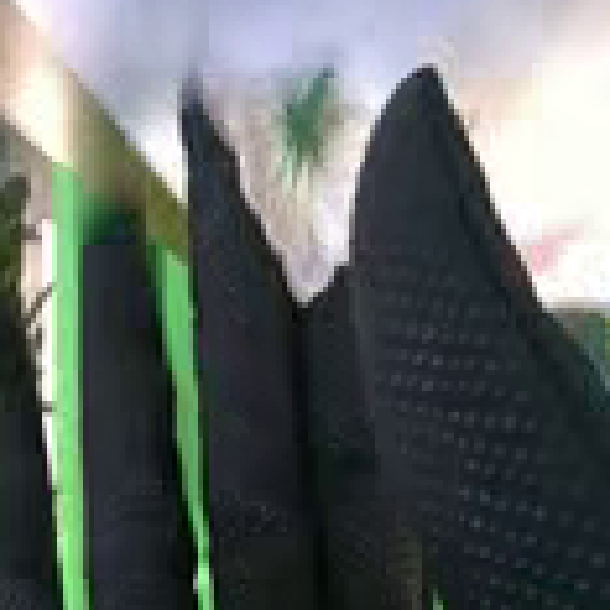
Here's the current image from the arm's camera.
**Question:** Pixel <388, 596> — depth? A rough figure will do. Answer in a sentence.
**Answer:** The distance from the camera to pixel <388, 596> is 107 mm.

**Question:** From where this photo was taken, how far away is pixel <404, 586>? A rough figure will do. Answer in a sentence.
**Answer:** Relative to the camera, pixel <404, 586> sits at a depth of 109 mm.

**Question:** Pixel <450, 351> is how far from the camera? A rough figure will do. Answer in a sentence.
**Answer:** In this image, the depth of pixel <450, 351> is roughly 71 mm.

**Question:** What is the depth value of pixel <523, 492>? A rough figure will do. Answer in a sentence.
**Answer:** Pixel <523, 492> has a depth from the camera of 68 mm.

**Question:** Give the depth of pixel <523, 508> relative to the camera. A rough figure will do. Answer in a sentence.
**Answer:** Pixel <523, 508> is at a depth of 68 mm.

